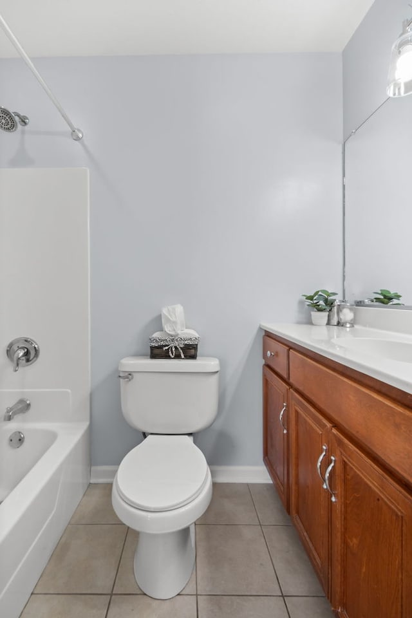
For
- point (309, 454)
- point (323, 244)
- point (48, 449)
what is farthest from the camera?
point (323, 244)

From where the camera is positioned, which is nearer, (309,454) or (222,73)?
(309,454)

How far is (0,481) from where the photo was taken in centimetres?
150

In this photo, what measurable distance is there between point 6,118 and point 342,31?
1736 mm

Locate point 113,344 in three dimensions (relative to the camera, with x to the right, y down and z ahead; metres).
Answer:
(-0.52, 0.20, 1.68)

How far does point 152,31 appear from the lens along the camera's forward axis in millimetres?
1527

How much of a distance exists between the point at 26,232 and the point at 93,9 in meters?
1.10

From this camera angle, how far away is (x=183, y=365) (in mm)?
1428

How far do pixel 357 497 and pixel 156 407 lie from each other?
92cm

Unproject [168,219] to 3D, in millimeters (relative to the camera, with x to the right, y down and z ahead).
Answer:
(-206, -497, 1673)

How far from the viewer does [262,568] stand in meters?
1.16

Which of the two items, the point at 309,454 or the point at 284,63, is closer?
the point at 309,454

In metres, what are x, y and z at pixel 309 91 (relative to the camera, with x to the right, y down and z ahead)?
(0.58, -1.21, 1.67)

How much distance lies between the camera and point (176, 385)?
143 cm

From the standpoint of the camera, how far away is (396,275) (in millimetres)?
1312

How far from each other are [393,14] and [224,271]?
4.37 ft

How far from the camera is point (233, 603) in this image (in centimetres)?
102

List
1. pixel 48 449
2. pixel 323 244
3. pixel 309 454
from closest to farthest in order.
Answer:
pixel 309 454 < pixel 48 449 < pixel 323 244

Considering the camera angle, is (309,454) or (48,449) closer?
(309,454)

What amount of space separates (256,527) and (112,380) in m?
1.01

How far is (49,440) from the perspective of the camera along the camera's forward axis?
5.11 feet

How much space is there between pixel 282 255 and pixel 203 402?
903 mm

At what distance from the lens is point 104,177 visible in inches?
65.5
